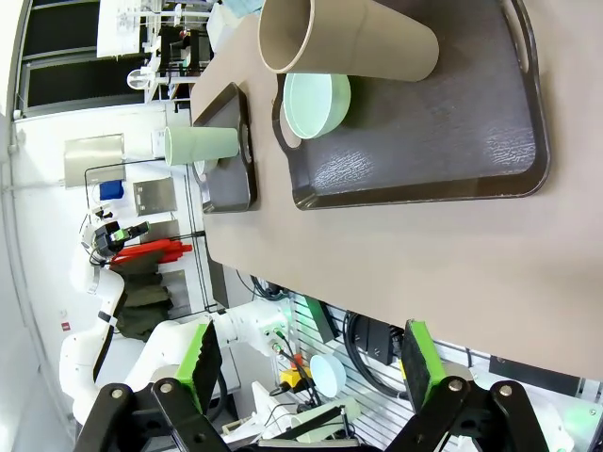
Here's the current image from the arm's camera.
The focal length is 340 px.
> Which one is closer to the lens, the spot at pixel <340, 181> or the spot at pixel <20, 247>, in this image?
the spot at pixel <340, 181>
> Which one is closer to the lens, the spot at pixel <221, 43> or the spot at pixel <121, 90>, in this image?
the spot at pixel <221, 43>
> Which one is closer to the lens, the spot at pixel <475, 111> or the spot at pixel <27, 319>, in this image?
the spot at pixel <475, 111>
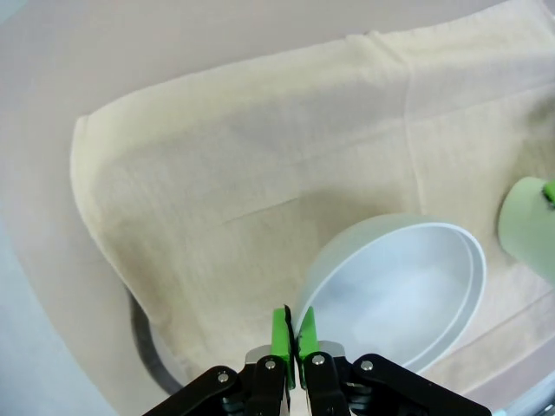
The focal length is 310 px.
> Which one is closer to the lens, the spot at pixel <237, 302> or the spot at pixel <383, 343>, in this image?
the spot at pixel <383, 343>
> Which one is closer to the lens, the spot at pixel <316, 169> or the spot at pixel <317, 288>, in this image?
the spot at pixel <317, 288>
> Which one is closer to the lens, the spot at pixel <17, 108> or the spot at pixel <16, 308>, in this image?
the spot at pixel <17, 108>
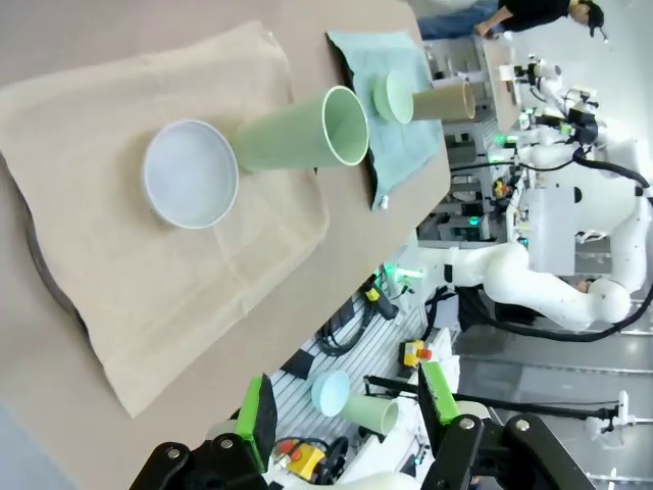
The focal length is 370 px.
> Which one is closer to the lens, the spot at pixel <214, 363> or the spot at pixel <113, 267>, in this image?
the spot at pixel <113, 267>
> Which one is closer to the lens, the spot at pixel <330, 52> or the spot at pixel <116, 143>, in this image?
the spot at pixel <116, 143>
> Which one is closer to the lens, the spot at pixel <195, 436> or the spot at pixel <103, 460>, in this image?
the spot at pixel <103, 460>
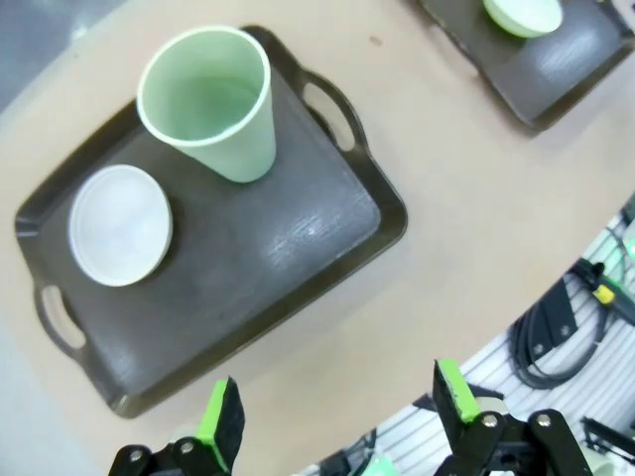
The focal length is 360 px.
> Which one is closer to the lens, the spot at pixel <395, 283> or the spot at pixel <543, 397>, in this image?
the spot at pixel <395, 283>
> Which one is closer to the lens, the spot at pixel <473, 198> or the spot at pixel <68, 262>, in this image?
the spot at pixel <68, 262>
